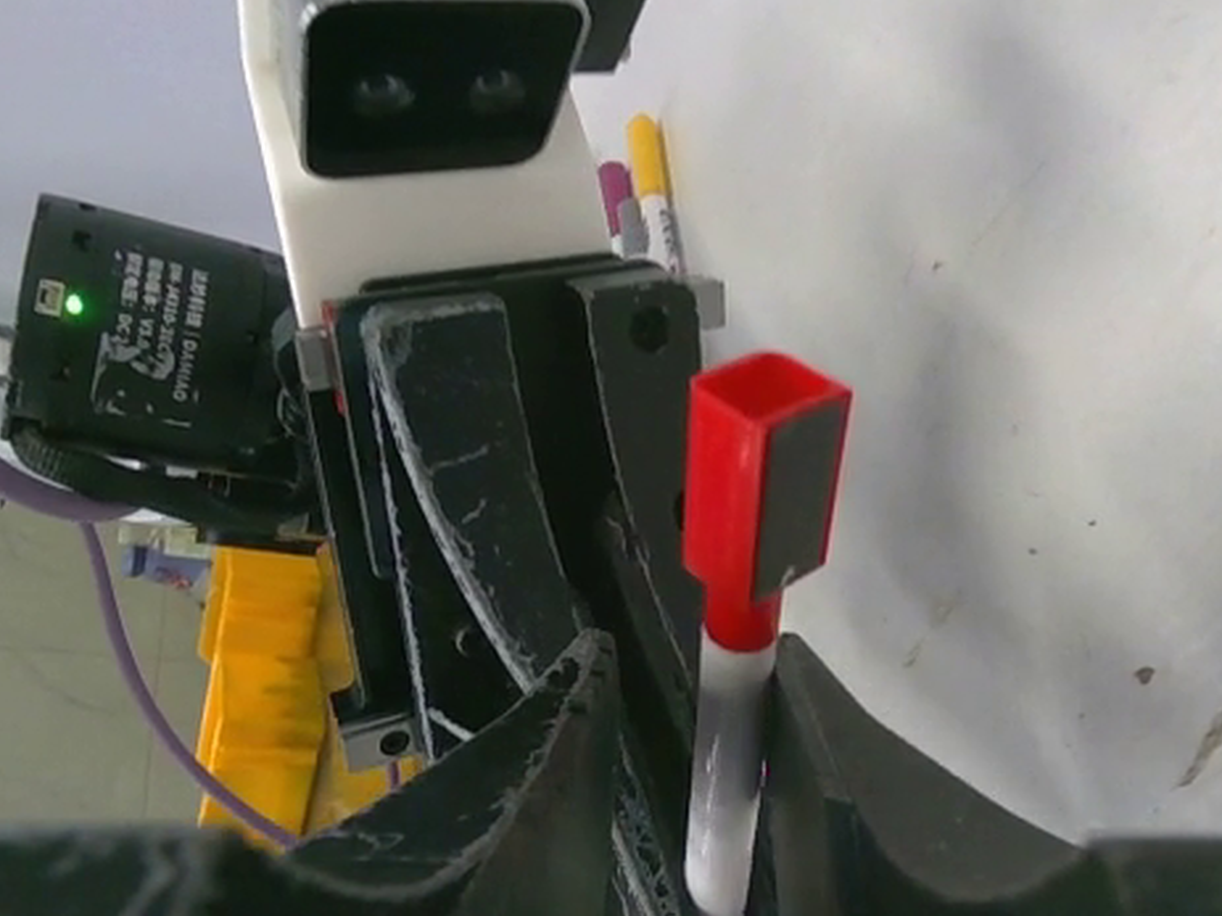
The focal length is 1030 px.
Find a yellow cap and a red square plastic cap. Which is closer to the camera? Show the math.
Yellow cap: pixel (647, 154), depth: about 38.2 cm
Red square plastic cap: pixel (769, 418), depth: about 10.5 cm
Compare the depths: 10.5 < 38.2
Closer to the camera: red square plastic cap
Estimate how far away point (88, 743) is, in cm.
266.1
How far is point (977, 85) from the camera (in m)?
0.238
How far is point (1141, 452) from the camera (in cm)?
18.6
